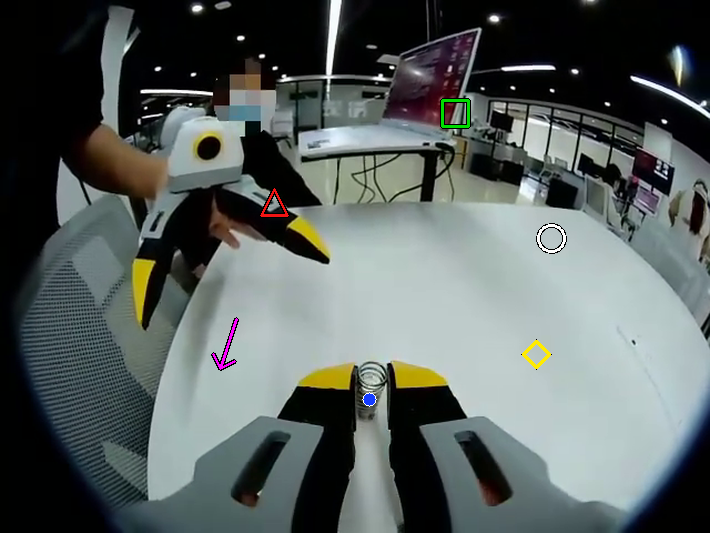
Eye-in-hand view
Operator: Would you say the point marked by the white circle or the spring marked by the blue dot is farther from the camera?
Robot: The point marked by the white circle.
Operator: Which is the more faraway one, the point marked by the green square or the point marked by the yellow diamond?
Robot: The point marked by the green square.
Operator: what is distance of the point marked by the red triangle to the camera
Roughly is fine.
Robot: 8 inches.
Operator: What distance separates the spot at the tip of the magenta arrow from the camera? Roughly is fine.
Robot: 7 inches.
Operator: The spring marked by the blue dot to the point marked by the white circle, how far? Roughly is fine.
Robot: 21 inches.
